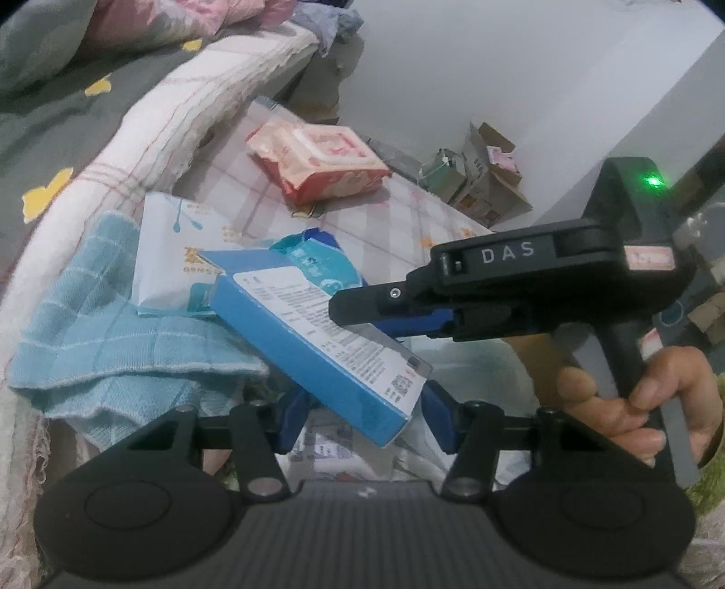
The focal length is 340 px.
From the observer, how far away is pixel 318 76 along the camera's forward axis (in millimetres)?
1468

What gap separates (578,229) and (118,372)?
0.191m

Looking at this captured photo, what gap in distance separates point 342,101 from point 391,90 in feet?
0.894

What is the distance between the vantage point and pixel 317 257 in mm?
275

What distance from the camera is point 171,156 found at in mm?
236

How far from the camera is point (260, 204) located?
339 mm

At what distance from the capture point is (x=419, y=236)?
1.577ft

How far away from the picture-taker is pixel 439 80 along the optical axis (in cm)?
147.3

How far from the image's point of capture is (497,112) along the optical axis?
158.1 cm

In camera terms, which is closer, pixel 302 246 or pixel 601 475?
pixel 601 475

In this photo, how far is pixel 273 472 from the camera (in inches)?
2.56

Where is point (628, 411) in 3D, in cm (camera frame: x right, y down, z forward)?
(12.5, 4.9, 12.2)

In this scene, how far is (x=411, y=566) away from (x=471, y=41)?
6.397ft

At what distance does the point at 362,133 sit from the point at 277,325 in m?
1.879

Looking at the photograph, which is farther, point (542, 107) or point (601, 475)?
point (542, 107)

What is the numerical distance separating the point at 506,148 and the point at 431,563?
6.944ft

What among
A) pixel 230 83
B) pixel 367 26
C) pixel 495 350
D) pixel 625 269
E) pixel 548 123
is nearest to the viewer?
pixel 625 269

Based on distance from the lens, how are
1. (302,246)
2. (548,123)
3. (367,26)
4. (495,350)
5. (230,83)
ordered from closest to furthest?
(495,350) → (302,246) → (230,83) → (367,26) → (548,123)

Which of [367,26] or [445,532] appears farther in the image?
[367,26]

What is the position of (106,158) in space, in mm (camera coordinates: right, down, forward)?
(-210, -121, 190)

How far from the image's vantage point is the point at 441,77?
1.458 meters

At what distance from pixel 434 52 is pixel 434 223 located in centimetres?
145.5

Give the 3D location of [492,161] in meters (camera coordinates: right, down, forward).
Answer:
(0.627, -0.746, 1.508)
